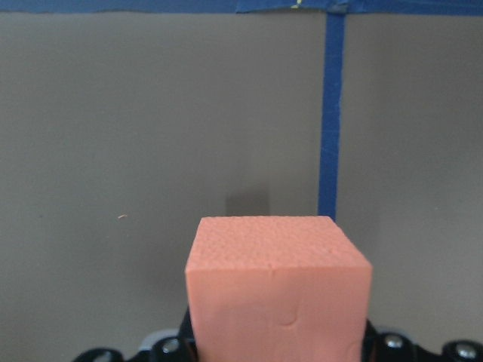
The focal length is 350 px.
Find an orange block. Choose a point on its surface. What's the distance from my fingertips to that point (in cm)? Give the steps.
Where the fingertips would meet: pixel (269, 308), depth ≈ 16.0 cm
Orange block: pixel (279, 284), depth ≈ 11.0 cm
Ahead = object depth − fingertip depth = 11.0 − 16.0 = -5.0 cm
Right of the fingertips ≈ -0.1 cm
Down from the fingertips ≈ -2.6 cm
Total distance = √(ahead² + right² + down²) = √((-5.0)² + (-0.1)² + (-2.6)²) = 5.6 cm
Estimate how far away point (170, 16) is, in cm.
17.8
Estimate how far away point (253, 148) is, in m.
0.188
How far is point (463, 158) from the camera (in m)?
0.189
